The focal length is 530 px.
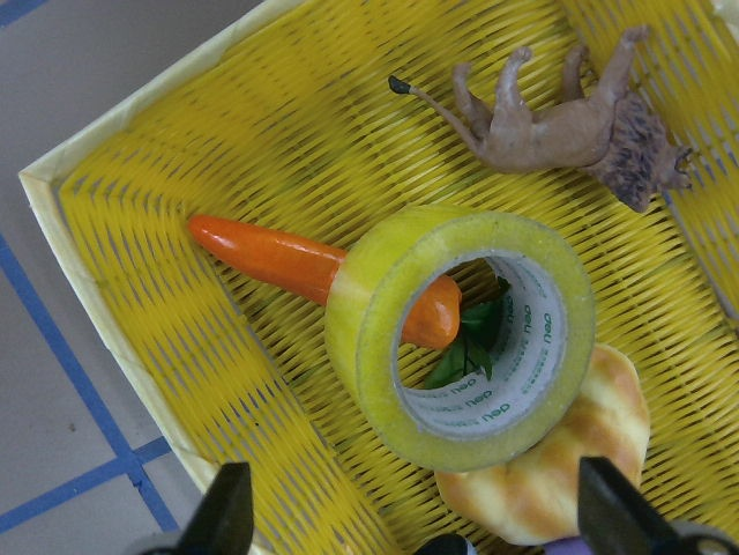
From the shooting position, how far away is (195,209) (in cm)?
27.8

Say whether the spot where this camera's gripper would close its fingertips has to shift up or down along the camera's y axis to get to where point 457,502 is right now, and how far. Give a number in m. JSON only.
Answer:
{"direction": "down", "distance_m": 0.057}

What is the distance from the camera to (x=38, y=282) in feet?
0.955

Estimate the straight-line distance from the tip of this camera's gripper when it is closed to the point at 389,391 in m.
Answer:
0.052

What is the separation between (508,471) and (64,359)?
248mm

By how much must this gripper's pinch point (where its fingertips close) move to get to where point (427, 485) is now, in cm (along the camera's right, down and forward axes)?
(1.7, 5.6, 13.5)

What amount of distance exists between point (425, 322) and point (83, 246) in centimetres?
15.5

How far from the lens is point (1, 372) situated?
0.983 feet

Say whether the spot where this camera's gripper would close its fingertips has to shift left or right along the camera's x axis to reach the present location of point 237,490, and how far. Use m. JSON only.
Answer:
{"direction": "left", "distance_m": 0.044}

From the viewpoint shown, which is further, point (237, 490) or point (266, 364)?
point (266, 364)

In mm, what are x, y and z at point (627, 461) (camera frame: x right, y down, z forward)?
(119, 89, 253)

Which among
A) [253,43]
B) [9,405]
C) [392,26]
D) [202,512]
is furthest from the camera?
[9,405]

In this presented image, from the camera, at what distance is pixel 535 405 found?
236mm

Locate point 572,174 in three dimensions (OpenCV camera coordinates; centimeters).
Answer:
(10.0, -5.1, 27.2)

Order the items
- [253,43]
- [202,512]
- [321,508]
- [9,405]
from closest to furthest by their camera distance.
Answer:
[202,512] → [253,43] → [321,508] → [9,405]

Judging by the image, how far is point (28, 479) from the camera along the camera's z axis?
309 mm

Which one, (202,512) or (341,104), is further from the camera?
(341,104)

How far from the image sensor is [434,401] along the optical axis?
255 millimetres

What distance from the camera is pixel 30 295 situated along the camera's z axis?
0.292m

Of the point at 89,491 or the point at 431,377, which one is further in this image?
the point at 89,491

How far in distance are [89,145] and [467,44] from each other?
0.180 m

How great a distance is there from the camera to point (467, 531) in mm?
294

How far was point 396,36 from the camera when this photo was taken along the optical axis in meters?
0.258

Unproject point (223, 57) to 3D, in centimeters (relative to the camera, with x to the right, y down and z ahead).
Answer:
(-6.3, -8.9, 21.9)

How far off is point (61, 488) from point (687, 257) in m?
0.371

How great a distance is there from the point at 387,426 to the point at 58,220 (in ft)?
0.544

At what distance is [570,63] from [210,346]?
221 mm
